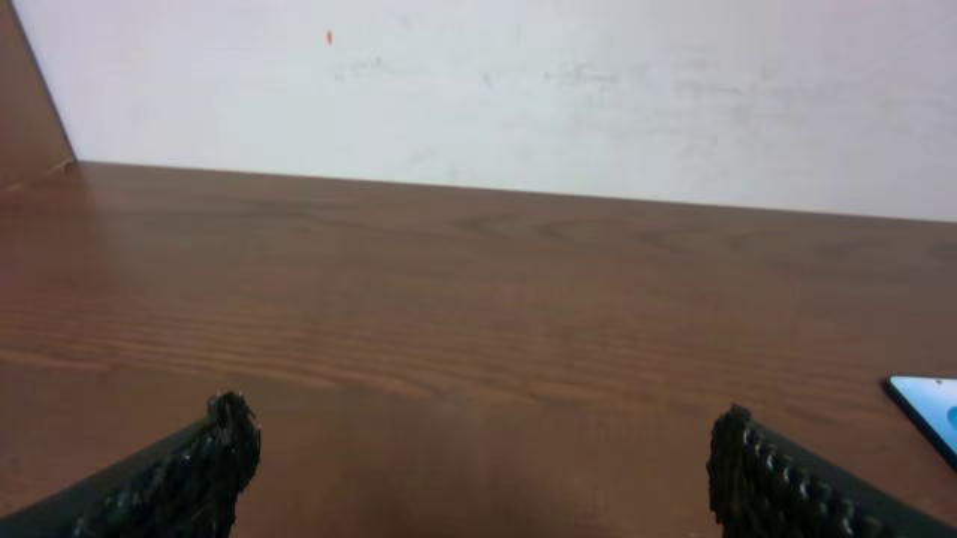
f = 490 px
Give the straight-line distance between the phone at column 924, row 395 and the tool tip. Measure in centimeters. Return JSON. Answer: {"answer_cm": 39.1}
